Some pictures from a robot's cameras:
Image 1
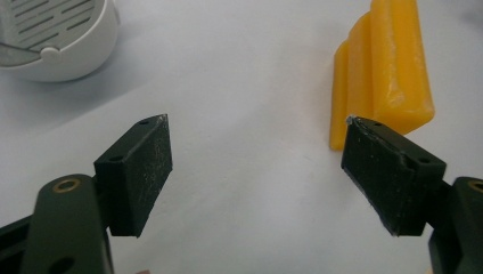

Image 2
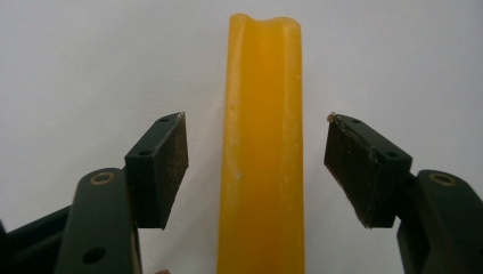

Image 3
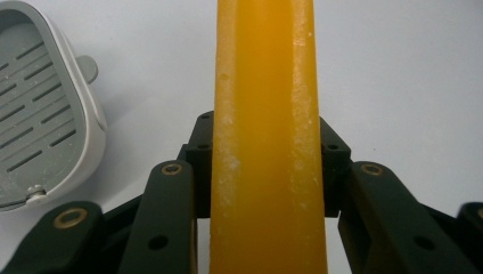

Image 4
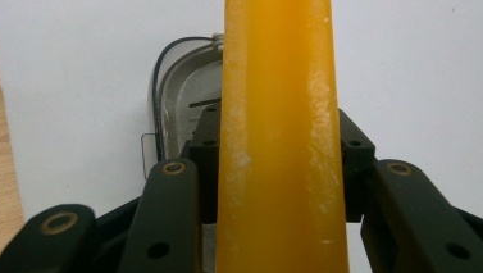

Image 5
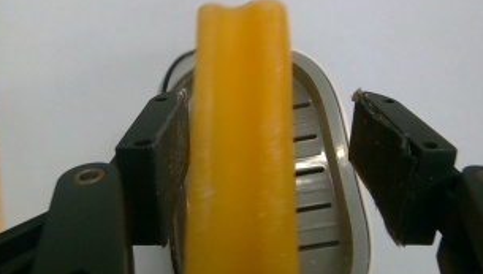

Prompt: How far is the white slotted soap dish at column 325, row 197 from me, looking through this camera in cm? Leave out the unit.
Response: 15.5

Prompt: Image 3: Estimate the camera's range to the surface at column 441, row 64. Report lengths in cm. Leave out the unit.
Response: 24.1

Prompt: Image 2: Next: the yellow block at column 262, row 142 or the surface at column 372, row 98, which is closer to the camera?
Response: yellow block at column 262, row 142

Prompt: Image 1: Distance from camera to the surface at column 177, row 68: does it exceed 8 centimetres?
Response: Yes

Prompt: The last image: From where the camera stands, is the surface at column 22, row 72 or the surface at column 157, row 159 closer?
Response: surface at column 157, row 159

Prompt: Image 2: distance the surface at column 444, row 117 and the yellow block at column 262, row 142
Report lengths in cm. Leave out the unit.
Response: 15.7

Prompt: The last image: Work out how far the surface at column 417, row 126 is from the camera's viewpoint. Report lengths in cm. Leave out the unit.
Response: 8.5

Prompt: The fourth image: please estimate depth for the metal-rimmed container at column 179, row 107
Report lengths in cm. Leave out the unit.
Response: 16.0

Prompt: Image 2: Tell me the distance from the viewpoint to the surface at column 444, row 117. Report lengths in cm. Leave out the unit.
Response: 16.8

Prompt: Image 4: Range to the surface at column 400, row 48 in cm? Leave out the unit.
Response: 22.3

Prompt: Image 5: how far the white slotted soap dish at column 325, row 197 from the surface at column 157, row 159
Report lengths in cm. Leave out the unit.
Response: 9.7

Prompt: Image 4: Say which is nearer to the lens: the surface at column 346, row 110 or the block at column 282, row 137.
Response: block at column 282, row 137

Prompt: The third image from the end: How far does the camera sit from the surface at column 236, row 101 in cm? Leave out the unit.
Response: 7.5

